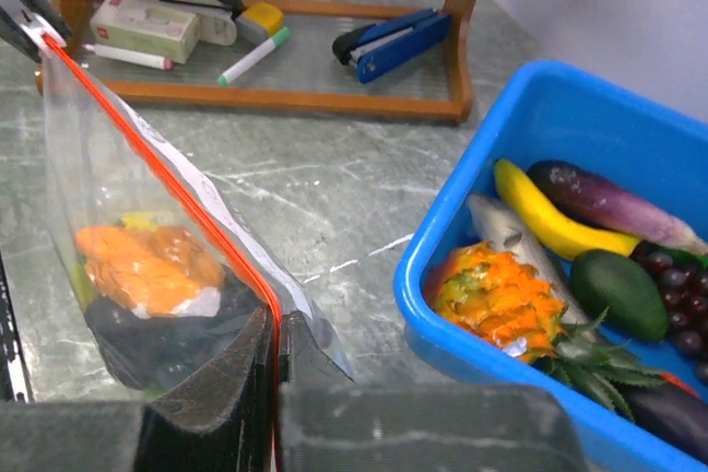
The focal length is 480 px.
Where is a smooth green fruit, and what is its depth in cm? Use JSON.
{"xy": [613, 286], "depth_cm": 41.2}
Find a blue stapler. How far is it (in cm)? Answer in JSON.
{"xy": [378, 46], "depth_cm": 55.9}
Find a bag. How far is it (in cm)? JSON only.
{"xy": [173, 270], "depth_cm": 21.2}
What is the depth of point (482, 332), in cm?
35.2
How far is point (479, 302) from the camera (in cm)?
35.0
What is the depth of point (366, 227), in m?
0.493
